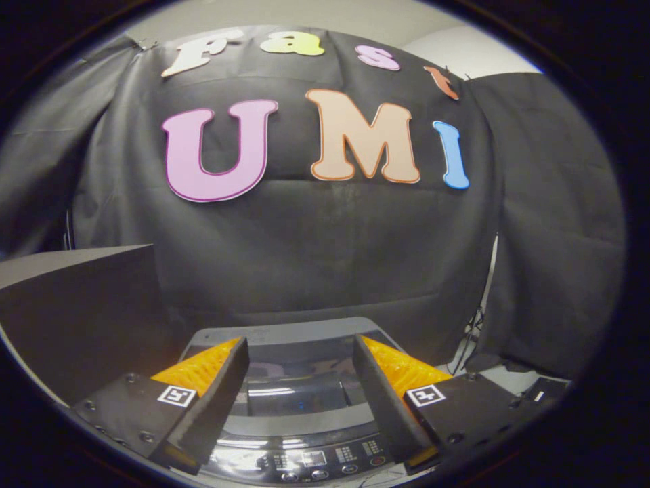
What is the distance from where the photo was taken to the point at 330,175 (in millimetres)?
487

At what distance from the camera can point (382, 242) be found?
561 mm

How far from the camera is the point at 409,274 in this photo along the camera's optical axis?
598 millimetres

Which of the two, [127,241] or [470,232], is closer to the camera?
[127,241]

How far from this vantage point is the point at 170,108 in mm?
360

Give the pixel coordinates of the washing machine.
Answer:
[296, 434]

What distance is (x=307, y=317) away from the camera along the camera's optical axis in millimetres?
546

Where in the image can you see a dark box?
[78, 312]

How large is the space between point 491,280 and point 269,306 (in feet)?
3.349

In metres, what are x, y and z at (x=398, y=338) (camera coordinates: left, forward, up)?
(-0.243, 0.628, -0.344)

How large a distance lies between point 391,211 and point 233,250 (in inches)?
15.89

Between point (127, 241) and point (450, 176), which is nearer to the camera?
point (127, 241)

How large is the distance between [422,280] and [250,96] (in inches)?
29.03

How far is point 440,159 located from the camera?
0.577 m

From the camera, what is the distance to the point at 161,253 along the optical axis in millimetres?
435

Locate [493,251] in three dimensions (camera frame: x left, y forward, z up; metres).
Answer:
(-0.709, 0.733, -0.027)

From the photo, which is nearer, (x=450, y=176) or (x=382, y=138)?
(x=382, y=138)

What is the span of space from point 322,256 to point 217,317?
0.328m

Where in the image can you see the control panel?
(309, 463)

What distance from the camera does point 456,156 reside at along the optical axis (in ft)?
1.955
